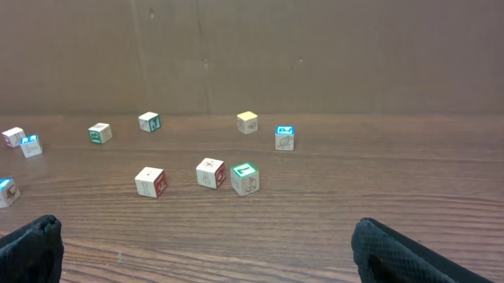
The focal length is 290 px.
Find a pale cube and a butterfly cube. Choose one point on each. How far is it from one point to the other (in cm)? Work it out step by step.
Pale cube: pixel (151, 178), depth ≈ 40.0 cm
Butterfly cube: pixel (211, 166), depth ≈ 41.0 cm
Gap in the image plane ≈ 8.4 cm
Depth gap = 41.0 − 40.0 = 1.0 cm
Total distance = √(gap in the image plane² + depth gap²) = √(8.4² + 1.0²) = 8.5 cm
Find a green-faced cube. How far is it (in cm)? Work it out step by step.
Pixel: (245, 182)
Opposite edges: (243, 163), (246, 194)
Size in the image = √((246 − 243)² + (194 − 163)²) = 31 px
Physical size ≈ 4.2 cm
Distance from the camera = focal length × physical size ÷ size in the image = 290 × 4.2 ÷ 31 = 39.3 cm
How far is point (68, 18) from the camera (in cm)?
63.0
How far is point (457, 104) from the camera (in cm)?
52.9
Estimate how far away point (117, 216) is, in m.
0.378
